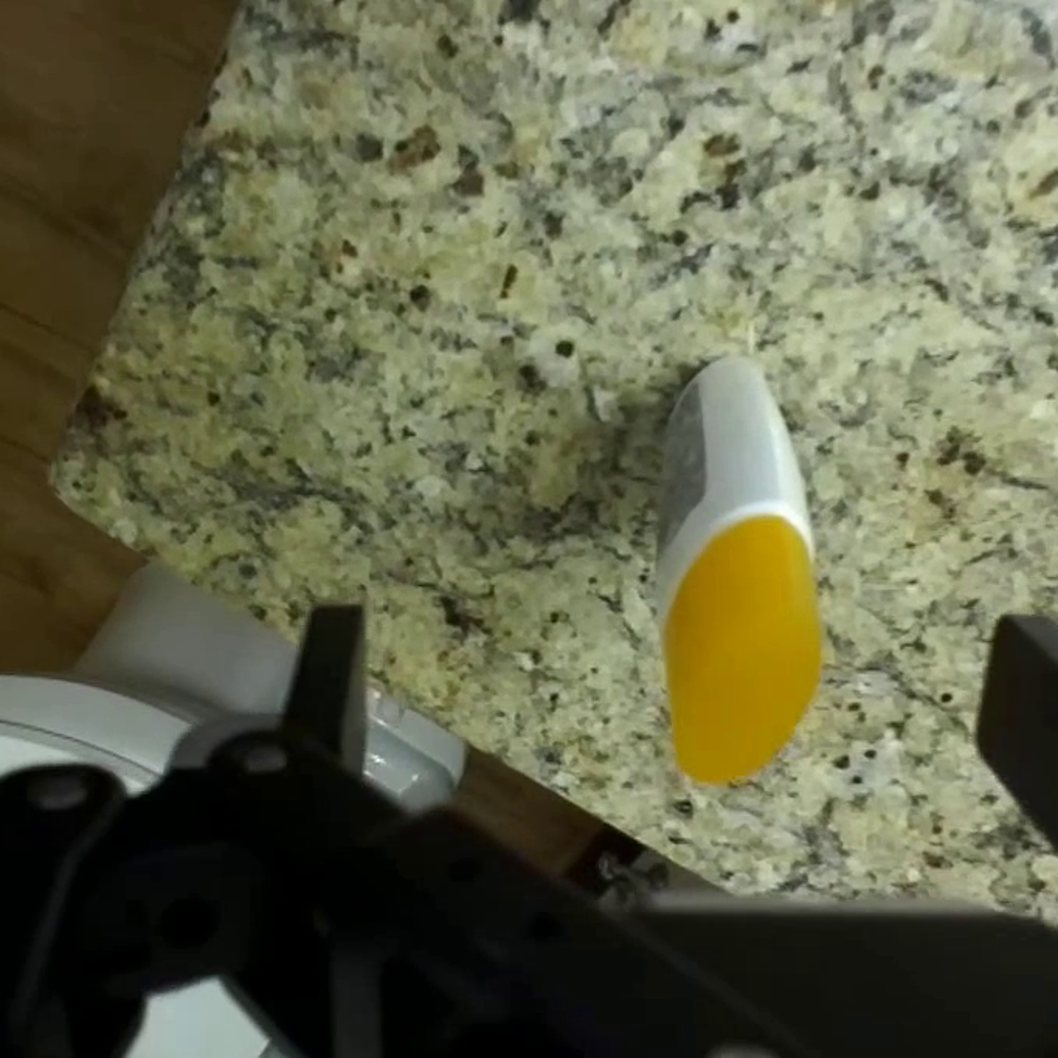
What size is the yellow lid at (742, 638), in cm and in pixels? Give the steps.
True span: about 4.0 cm
Edges: (733, 525), (753, 773)
Apparent span = sqrt((753 - 733)^2 + (773 - 525)^2) = 249 px
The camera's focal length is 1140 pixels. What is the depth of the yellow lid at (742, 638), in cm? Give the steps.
Distance = focal length * true span / apparent span = 1140 * 4.0 / 249 = 18.3 cm
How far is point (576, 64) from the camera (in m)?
0.245
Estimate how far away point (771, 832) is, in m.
0.332
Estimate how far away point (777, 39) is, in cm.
23.7
